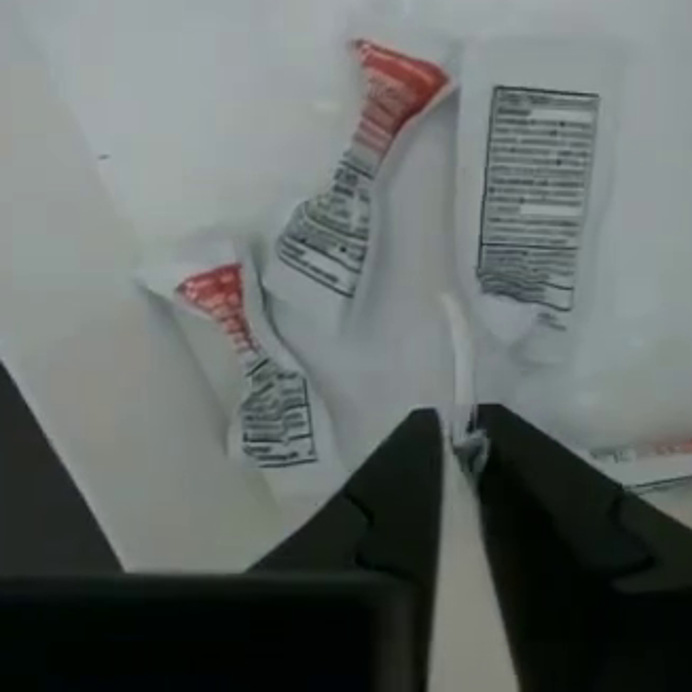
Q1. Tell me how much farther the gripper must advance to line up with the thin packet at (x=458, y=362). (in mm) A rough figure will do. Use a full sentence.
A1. The forward offset of the thin packet at (x=458, y=362) from the gripper's fingertips along the tool axis is 38 mm.

